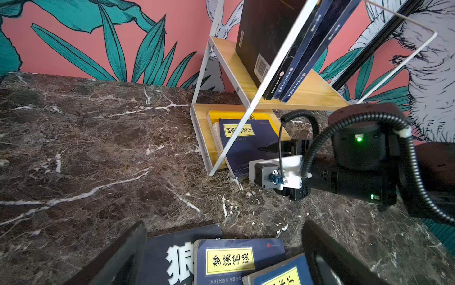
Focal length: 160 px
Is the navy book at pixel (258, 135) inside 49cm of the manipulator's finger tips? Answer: Yes.
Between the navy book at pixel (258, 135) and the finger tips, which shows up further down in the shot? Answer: The finger tips.
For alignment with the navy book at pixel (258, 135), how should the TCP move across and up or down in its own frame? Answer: 9.5cm right; 9.1cm down.
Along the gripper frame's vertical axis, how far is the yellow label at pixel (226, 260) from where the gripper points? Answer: 20.2cm down.
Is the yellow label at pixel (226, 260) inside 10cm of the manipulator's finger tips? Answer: No.
